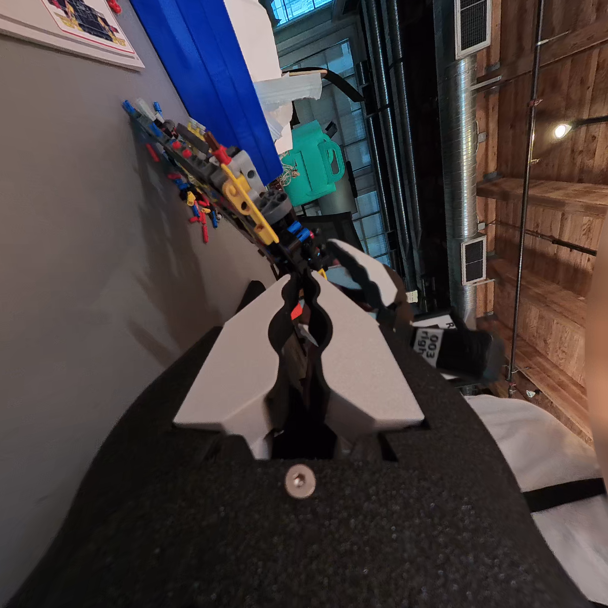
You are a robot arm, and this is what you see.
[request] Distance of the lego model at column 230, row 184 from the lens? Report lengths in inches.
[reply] 5 in or so.
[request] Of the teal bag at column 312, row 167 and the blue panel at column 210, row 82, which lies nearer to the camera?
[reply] Looks like the blue panel.
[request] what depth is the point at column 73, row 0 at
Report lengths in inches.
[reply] The camera is 8 in from the point at column 73, row 0.
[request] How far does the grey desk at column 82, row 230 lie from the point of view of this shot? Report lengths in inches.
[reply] Its depth is about 6 in.
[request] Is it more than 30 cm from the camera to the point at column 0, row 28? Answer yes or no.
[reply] No.
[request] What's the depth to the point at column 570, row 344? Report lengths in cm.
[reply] 313 cm.
